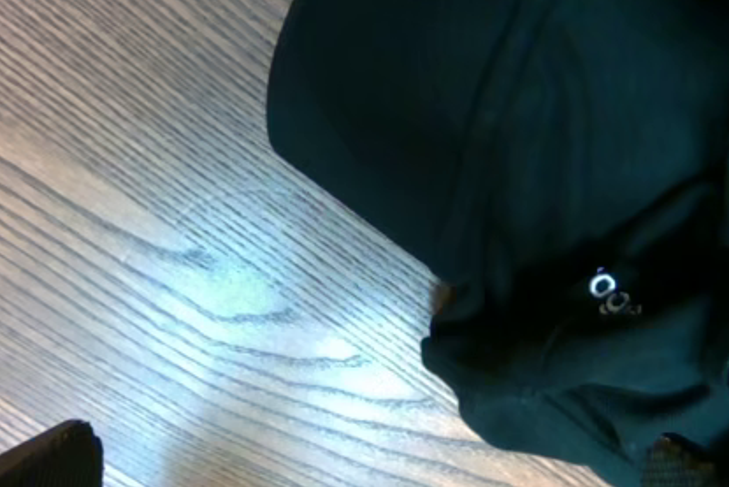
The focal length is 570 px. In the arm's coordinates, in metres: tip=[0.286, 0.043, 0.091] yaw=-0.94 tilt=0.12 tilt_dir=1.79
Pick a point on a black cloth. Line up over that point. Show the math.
Black cloth: pixel (627, 109)
Spot straight below the gripper: (406, 234)
Error right in the picture ≈ 0.062 m
Error up in the picture ≈ 0.043 m
Picture right, in the arm's axes = (cos(yaw), sin(yaw)) = (cos(-0.94), sin(-0.94)) = (0.590, -0.808)
Picture up, in the arm's axes = (-sin(yaw), cos(yaw)) = (0.808, 0.590)
Move = error right · picture right + error up · picture up = 0.062 · (0.590, -0.808) + 0.043 · (0.808, 0.590) = (0.071, -0.025) m
Target = tip + move = (0.286, 0.043) + (0.071, -0.025) = (0.357, 0.018) m
Distance to move = √(0.071² + (-0.025)²) = 0.075 m
Lined up already (within 0.02 m)? 0.075 ≥ 0.02, so no
